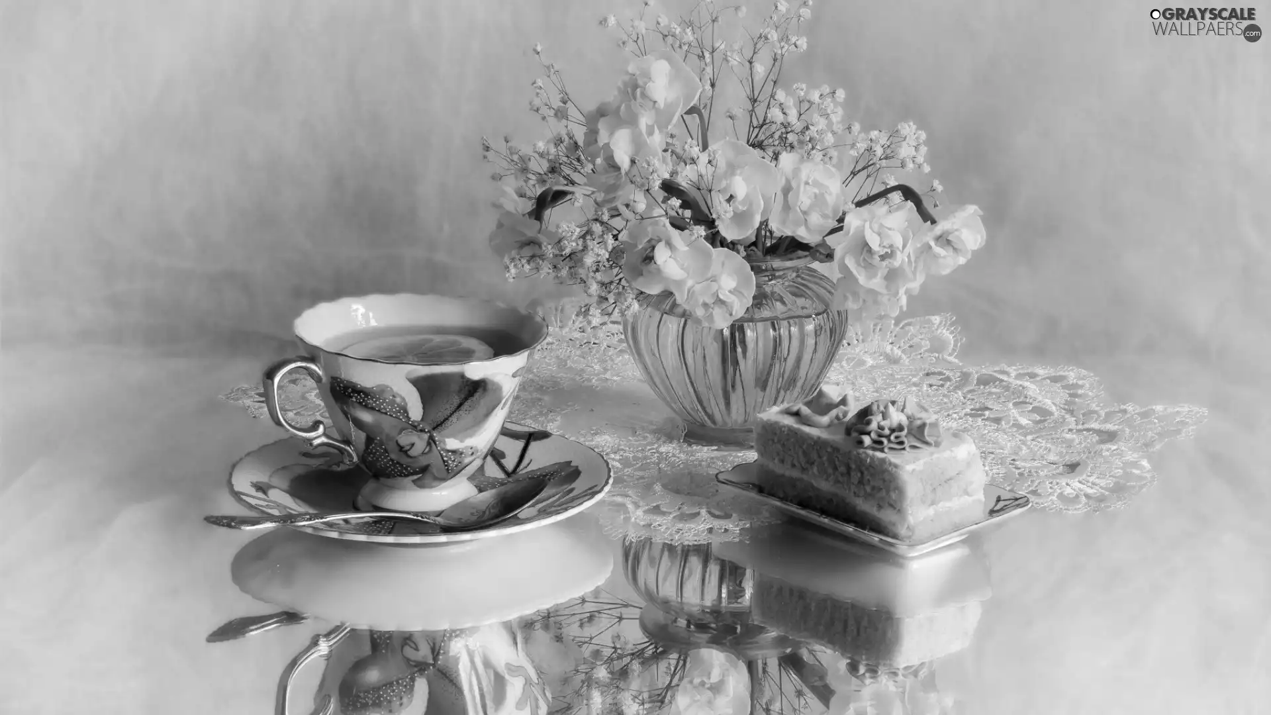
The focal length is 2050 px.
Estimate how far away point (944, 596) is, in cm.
75.2
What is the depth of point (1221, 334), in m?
1.068
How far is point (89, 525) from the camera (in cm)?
80.7
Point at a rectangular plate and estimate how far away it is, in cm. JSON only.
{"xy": [993, 513], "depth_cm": 77.7}
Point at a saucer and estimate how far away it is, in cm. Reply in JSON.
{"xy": [339, 487], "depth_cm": 78.2}
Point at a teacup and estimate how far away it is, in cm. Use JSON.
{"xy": [410, 388], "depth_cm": 74.2}
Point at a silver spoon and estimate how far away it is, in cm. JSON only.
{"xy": [447, 520], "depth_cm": 75.8}
